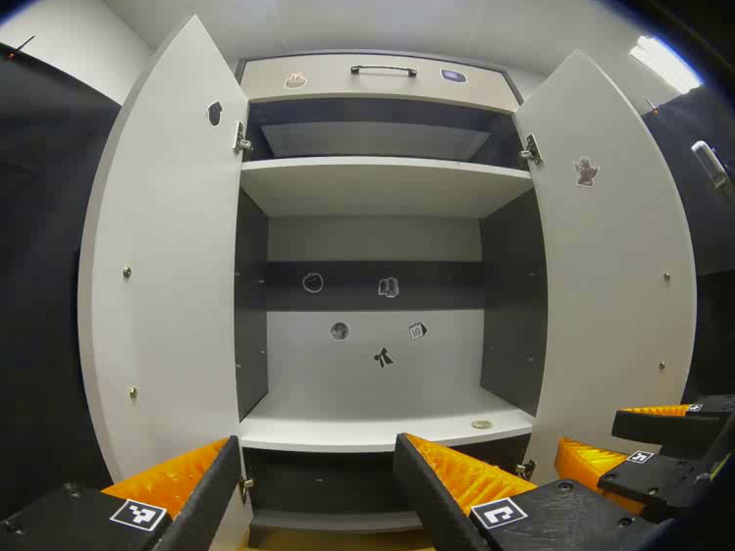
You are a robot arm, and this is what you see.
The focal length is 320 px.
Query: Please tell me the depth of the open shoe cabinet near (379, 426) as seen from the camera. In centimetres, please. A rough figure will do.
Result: Approx. 44 cm
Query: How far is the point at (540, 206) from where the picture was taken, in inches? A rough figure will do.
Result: Approx. 18 in
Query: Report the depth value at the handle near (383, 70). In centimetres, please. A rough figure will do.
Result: Approx. 49 cm
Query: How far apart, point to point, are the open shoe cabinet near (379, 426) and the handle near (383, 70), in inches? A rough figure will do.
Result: Approx. 29 in
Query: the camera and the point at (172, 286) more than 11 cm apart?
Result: Yes
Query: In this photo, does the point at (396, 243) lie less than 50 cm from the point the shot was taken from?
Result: No
